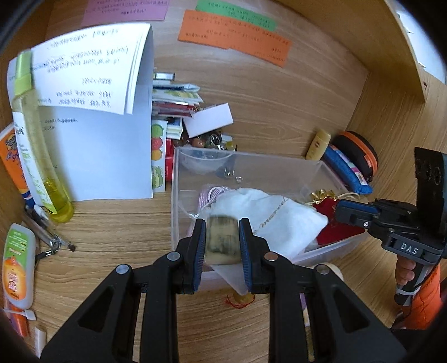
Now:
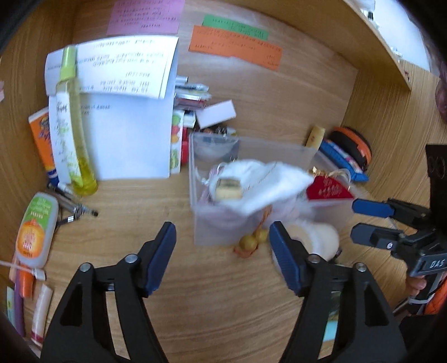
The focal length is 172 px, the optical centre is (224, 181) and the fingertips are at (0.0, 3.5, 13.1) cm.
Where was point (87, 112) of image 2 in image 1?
[52, 127]
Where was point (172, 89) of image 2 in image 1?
[148, 96]
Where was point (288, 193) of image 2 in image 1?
[299, 244]
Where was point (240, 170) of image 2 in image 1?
[238, 201]
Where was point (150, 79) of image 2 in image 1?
[112, 88]
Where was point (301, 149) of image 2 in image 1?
[306, 163]
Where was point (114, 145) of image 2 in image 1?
[86, 163]
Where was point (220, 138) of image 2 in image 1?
[212, 151]
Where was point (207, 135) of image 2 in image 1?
[197, 149]
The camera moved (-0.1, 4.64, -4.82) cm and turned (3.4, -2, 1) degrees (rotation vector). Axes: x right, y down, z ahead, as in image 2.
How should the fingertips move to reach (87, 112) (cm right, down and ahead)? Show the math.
In image 1: (52, 127)
Lens distortion: too large to triangulate
Depth ≈ 17.7 cm
Right of the camera ≈ -20.0 cm
Down from the camera ≈ -9.9 cm
From the fingertips = (right, down, depth) - fingertips = (-20.0, -9.9, 17.7) - (0.0, 3.5, 13.1) = (-20.0, -13.4, 4.6) cm
Between the fingers? no
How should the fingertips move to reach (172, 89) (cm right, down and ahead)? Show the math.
In image 1: (148, 96)
Lens distortion: too large to triangulate
Depth ≈ 19.6 cm
Right of the camera ≈ -6.7 cm
Down from the camera ≈ -12.0 cm
From the fingertips = (right, down, depth) - fingertips = (-6.7, -12.0, 19.6) - (0.0, 3.5, 13.1) = (-6.7, -15.5, 6.5) cm
Between the fingers? no
